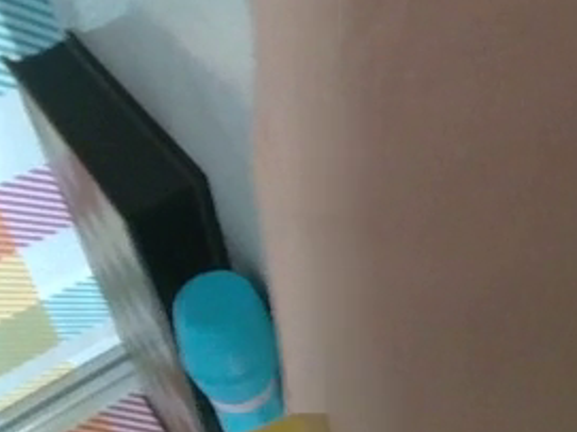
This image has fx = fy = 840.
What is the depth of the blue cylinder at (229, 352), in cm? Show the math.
True size ~ 4.4 cm
Endpoints: (184, 367), (273, 338)
Size in the image = sqrt((273 - 184)**2 + (367 - 338)**2) = 94 px
Depth = focal length * true size / size in the image = 840 * 4.4 / 94 = 39.3 cm
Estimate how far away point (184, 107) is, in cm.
37.1
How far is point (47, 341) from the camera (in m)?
0.83
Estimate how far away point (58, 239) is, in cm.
73.6
